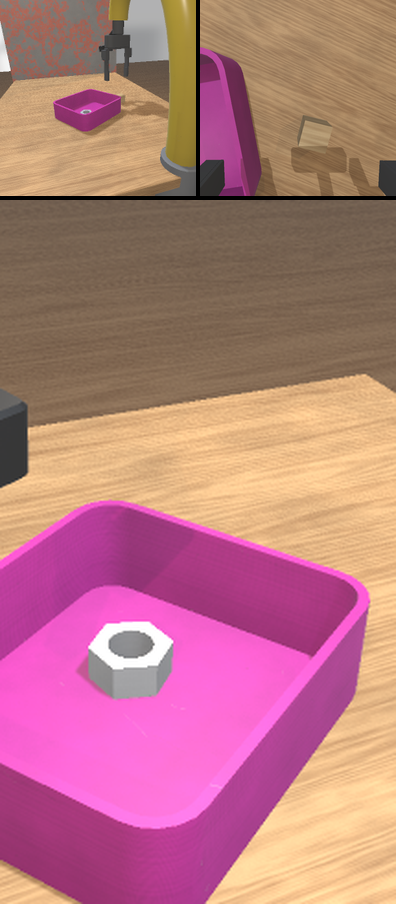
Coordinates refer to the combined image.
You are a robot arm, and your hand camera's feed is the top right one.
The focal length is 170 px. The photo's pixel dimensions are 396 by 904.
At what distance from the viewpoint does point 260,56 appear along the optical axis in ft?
0.678

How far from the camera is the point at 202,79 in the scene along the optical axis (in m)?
0.203

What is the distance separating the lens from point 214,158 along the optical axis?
0.213 metres

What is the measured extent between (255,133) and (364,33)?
188mm

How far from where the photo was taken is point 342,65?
21.2 centimetres

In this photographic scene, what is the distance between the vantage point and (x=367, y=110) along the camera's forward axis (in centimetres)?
21.9

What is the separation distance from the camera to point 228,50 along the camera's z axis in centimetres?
20.4

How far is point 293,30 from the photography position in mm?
206

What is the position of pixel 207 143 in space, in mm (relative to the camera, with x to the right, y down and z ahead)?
(-118, 60, 211)

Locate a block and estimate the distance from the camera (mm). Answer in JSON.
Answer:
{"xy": [314, 134], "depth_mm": 186}

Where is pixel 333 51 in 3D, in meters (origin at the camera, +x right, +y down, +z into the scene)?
(0.044, -0.058, 0.210)

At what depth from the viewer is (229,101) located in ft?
0.499
